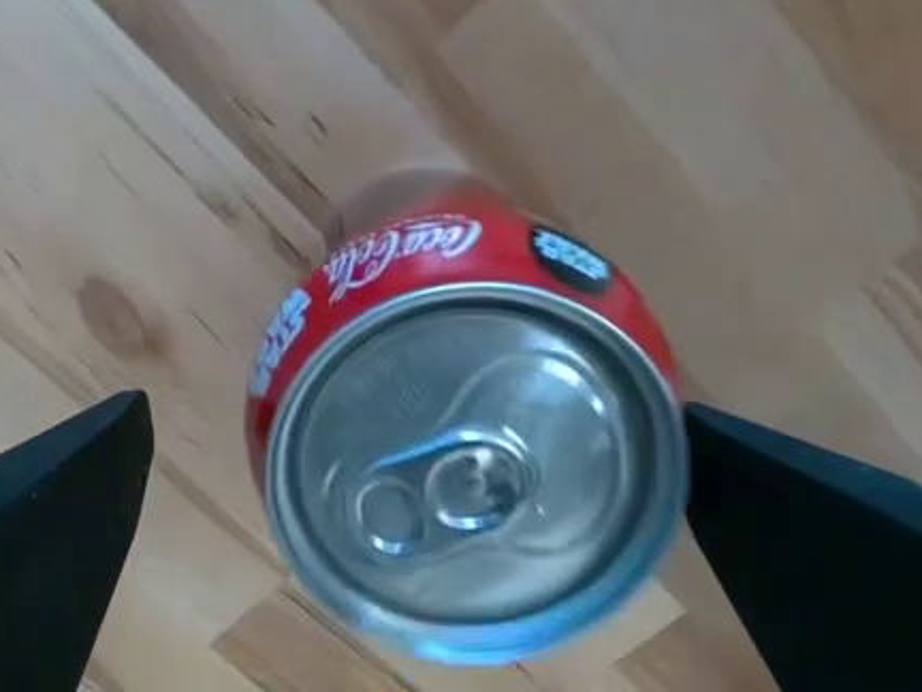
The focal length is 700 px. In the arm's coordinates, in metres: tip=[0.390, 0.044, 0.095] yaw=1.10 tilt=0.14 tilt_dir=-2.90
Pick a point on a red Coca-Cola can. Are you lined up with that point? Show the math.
Red Coca-Cola can: pixel (464, 436)
Where the gripper would land: (427, 428)
Gap right in the image ≈ 0.004 m
Gap up in the image ≈ 0.007 m
Image right, in the arm's axes = (cos(yaw), sin(yaw)) = (cos(1.10), sin(1.10)) = (0.454, 0.891)
Image up, in the arm's axes = (-sin(yaw), cos(yaw)) = (-0.891, 0.454)
Move = gap right × image right + gap up × image up = 0.004 × (0.454, 0.891) + 0.007 × (-0.891, 0.454) = (-0.004, 0.007) m
Target = tip + move = (0.390, 0.044) + (-0.004, 0.007) = (0.386, 0.051) m
Length of the move = √((-0.004)² + 0.007²) = 0.008 m
Lined up (within 0.02 m)? 0.008 < 0.02, so yes
